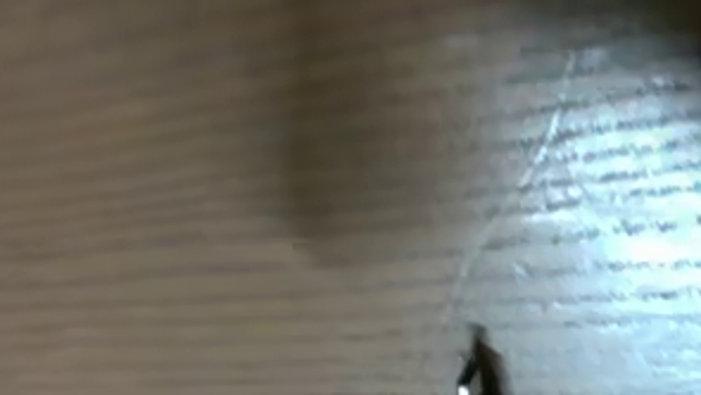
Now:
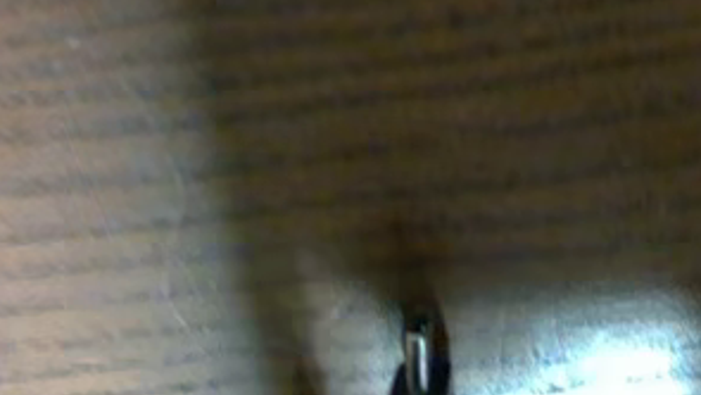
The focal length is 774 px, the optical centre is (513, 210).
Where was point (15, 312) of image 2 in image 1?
[211, 344]
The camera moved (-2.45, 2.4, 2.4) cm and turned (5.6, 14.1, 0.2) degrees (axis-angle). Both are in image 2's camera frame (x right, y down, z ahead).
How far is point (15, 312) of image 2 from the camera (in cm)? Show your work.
Same point in image 1: (211, 344)
Lens distortion: small
With the camera's turn undone = (211, 344) rotated by (-5.6, -14.1, -0.2) degrees = (-48, 451)
Disparity in y = 451 - 312 = 139 px
Pixels from centre = 451 - 210 = 241 px
Depth = (focal length * move down - pixels from centre * move ahead) / disparity = (774 * 2.4 - 241 * 2.4) / 139 = (1857.6 - 578.4) / 139 = 1279.2 / 139 = 9.2 cm
